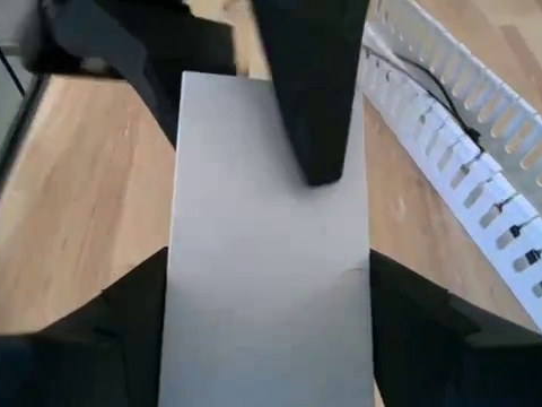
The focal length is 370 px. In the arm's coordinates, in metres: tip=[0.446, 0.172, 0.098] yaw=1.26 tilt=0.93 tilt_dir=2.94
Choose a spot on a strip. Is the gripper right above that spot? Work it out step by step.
Strip: at (263, 236)
Where the gripper would land: (272, 266)
Gap right in the picture: about 0.000 m
Gap up in the picture: about -0.002 m
Picture right, in the arm's axes = (cos(yaw), sin(yaw)) = (cos(1.26), sin(1.26)) = (0.306, 0.952)
Picture up, in the arm's axes = (-sin(yaw), cos(yaw)) = (-0.952, 0.306)
Move = gap right * picture right + gap up * picture up = 0.000 * (0.306, 0.952) + (-0.002) * (-0.952, 0.306) = (0.002, -0.001) m
Goal = tip + move = (0.446, 0.172) + (0.002, -0.001) = (0.448, 0.171) m
Distance to move = sqrt(0.002^2 + (-0.001)^2) = 0.002 m
Lined up (within 0.02 m)? 0.002 < 0.02, so yes
